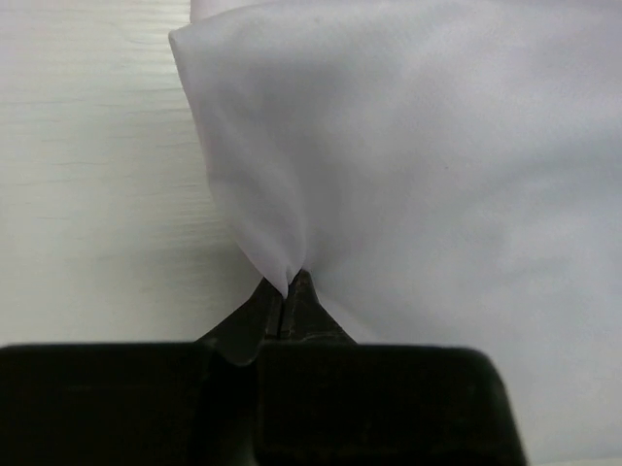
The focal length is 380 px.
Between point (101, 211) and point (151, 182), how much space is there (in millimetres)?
23

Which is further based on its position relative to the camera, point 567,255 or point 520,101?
point 567,255

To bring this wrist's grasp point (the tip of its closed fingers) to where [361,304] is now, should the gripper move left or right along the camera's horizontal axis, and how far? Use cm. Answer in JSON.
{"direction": "right", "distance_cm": 2.9}

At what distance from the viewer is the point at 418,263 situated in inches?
6.08

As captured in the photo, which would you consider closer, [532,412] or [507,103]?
[507,103]

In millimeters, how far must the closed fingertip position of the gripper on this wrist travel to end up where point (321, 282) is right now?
13

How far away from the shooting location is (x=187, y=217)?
0.14 metres

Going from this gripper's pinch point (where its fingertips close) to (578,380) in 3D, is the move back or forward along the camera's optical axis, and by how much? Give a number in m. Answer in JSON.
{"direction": "forward", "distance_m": 0.025}

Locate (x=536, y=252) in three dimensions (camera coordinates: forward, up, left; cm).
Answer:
(15.6, -0.7, -9.6)

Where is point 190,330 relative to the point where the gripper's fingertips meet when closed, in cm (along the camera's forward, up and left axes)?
(1.2, -2.3, 4.3)

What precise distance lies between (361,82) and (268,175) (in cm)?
4.5

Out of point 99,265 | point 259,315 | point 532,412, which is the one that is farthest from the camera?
point 532,412

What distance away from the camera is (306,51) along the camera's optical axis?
0.12 m

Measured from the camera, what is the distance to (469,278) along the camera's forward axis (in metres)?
0.16

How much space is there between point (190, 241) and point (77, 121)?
0.186 ft

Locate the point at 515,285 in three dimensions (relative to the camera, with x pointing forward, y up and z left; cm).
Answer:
(16.1, -2.1, -9.0)

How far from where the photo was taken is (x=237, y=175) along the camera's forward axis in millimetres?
137

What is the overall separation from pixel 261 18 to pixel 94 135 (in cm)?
7.0

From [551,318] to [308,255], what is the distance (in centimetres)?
11.3

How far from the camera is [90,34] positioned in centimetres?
12.3

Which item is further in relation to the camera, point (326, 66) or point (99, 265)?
point (99, 265)

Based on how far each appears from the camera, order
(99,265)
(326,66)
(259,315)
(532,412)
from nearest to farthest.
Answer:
(259,315), (326,66), (99,265), (532,412)

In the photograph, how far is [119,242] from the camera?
147 millimetres

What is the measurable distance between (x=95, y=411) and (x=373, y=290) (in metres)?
0.13

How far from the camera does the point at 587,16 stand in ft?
0.41

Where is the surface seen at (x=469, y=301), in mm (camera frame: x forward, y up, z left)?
(162, -28, -71)

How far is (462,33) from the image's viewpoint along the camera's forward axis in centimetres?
12.5
